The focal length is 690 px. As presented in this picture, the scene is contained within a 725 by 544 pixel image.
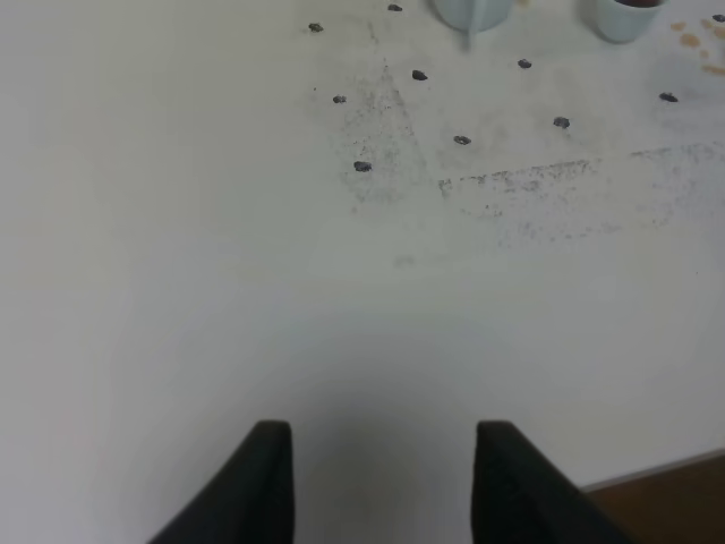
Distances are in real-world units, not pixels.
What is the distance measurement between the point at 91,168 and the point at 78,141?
2.7 cm

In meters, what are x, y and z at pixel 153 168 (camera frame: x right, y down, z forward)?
(-0.134, -0.064, 0.444)

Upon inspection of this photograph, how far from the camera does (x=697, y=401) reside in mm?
360

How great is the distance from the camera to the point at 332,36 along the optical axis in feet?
1.680

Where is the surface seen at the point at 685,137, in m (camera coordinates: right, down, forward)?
(0.215, -0.087, 0.463)

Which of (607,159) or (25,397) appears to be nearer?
(25,397)

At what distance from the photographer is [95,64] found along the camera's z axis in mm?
498

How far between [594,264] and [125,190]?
0.290 m

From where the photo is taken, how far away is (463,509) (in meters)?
0.327

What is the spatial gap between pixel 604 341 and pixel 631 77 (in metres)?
0.217

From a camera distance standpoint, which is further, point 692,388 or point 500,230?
point 500,230

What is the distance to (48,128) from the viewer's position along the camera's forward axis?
462mm

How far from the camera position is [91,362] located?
0.369m

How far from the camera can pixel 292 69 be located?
19.43 inches

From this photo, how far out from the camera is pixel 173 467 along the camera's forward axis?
1.109ft

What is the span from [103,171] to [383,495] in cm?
26.8
